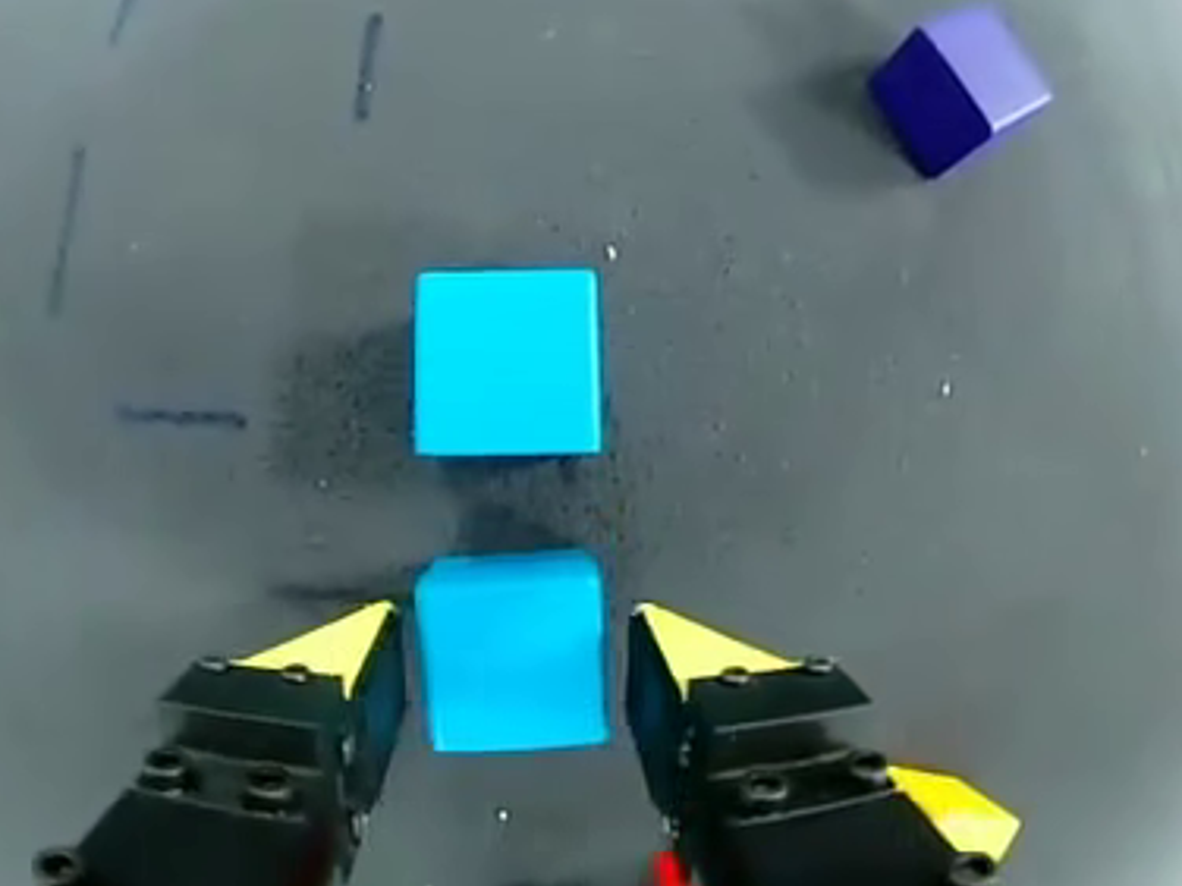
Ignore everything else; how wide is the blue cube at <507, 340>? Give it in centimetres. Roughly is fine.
3 cm
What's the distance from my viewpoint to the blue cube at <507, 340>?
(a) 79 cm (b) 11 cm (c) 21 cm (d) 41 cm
b
